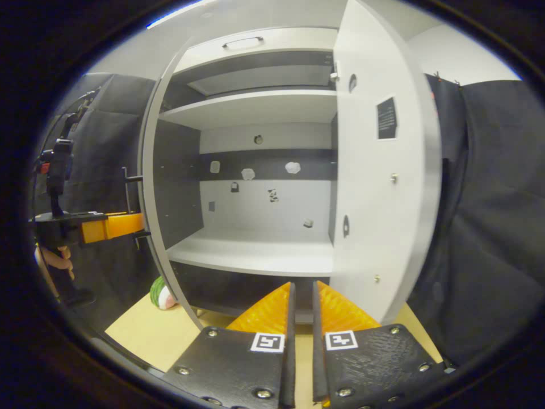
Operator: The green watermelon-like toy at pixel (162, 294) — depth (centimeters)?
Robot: 46.4
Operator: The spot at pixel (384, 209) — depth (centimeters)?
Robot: 11.6
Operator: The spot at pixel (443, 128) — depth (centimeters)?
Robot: 49.3
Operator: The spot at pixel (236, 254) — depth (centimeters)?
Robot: 45.1
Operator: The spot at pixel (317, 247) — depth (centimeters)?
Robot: 46.9
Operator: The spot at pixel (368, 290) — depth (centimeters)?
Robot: 13.0
